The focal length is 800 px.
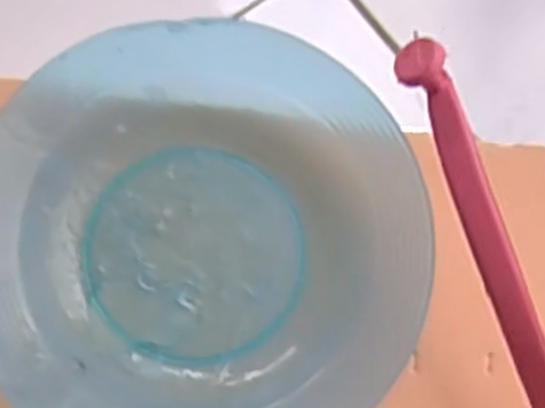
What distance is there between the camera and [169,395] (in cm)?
22.2

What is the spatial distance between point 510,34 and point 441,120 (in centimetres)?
36.1

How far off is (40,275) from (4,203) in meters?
0.023

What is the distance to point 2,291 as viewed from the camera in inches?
8.55

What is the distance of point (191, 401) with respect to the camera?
222mm

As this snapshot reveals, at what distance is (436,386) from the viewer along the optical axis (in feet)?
0.784

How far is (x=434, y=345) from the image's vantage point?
0.241 metres

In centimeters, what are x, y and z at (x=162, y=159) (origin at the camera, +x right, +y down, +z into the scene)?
(-3.5, -1.4, 24.8)

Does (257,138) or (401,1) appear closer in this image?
(257,138)

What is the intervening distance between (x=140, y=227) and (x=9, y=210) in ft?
0.130

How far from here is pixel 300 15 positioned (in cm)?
54.7

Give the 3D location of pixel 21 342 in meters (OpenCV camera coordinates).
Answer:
(-0.070, 0.038, 0.214)

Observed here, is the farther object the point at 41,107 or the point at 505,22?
the point at 505,22

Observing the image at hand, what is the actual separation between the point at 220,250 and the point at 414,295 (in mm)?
59

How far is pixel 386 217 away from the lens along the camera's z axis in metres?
0.235

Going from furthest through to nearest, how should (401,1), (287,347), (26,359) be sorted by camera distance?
(401,1) → (287,347) → (26,359)

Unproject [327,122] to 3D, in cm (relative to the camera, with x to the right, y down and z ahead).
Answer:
(1.6, -2.4, 24.0)

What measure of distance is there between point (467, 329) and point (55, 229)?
0.411 ft

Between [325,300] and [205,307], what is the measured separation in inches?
1.40

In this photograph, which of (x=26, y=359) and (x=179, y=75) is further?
(x=179, y=75)

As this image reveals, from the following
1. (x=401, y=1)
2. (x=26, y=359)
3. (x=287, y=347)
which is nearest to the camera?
(x=26, y=359)

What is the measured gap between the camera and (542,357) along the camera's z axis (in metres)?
0.208

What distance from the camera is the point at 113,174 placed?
0.243 metres
